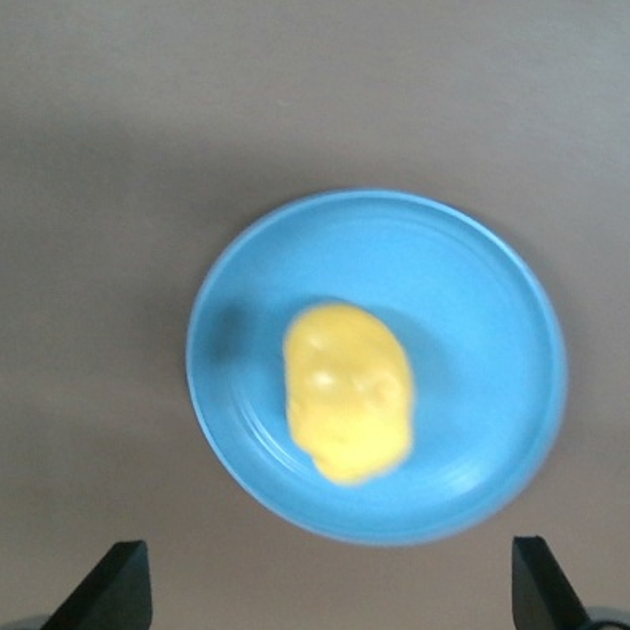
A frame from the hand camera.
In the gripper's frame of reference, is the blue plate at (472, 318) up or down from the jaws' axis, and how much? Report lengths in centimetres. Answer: 4.6 centimetres up
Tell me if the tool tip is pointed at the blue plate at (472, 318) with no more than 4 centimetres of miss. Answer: no
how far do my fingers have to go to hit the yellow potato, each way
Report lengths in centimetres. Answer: 0.1 centimetres right / 2.5 centimetres up / 13.2 centimetres forward
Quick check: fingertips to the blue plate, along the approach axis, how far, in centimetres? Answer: 16.4 centimetres
